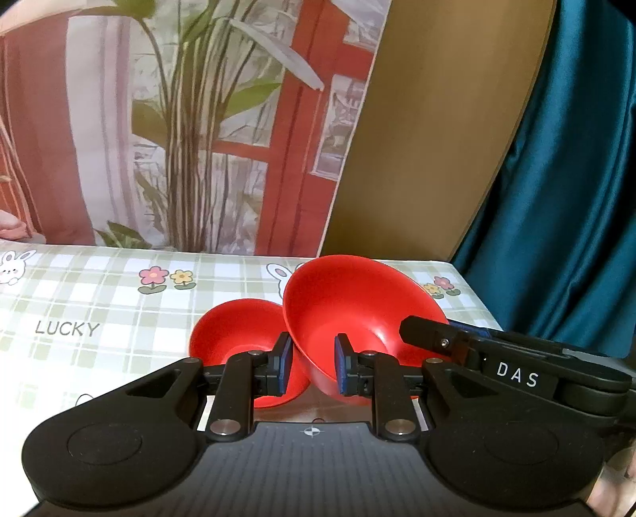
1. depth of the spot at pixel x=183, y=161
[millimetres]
around 338 millimetres
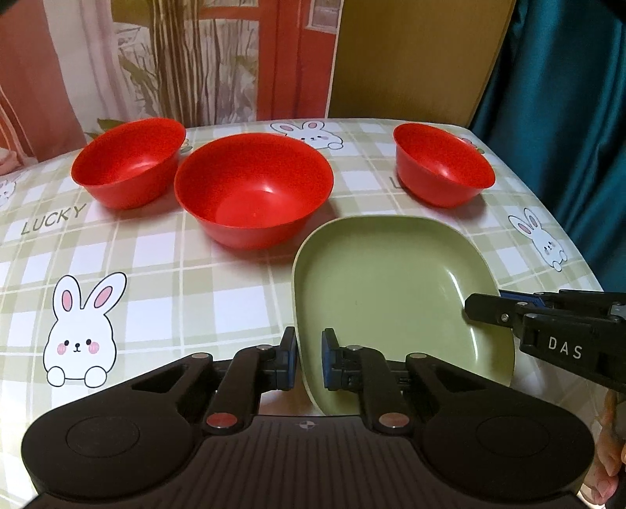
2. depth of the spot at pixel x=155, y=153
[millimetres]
around 249 millimetres
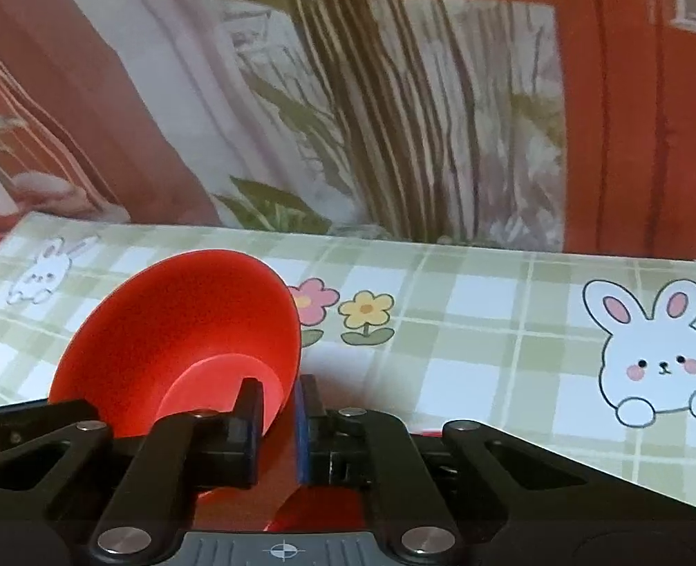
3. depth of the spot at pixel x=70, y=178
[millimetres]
around 459 millimetres
